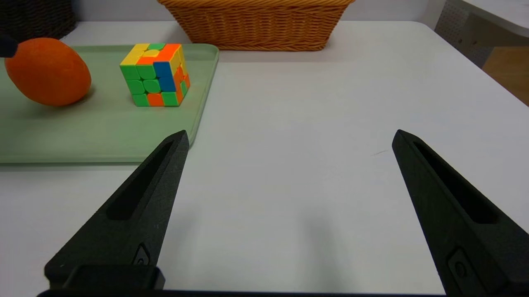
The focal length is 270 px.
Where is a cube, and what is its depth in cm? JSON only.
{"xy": [153, 67], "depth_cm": 28.9}
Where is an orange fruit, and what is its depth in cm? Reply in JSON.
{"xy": [48, 73], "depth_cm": 28.8}
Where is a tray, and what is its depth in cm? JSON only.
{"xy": [100, 130], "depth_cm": 29.4}
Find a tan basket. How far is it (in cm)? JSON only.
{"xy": [246, 25], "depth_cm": 41.0}
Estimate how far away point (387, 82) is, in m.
0.375
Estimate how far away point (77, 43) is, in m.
0.481
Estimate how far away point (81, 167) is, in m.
0.255
